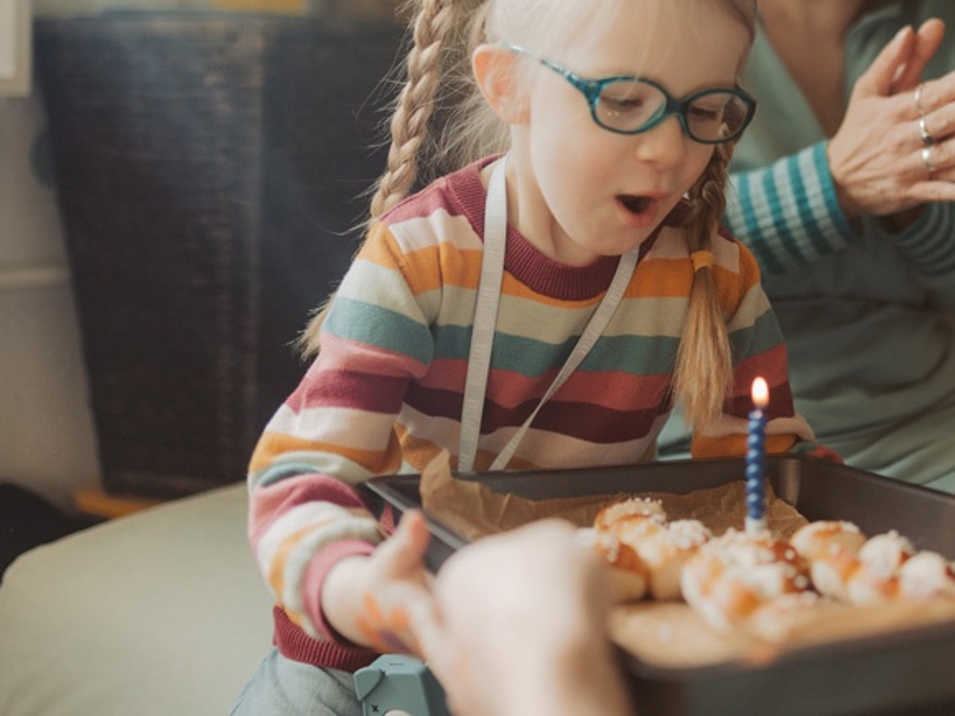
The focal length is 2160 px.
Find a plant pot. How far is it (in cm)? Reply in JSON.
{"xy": [203, 216], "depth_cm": 203.1}
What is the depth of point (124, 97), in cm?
206.2
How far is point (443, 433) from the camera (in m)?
1.47
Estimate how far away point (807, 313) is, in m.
1.86
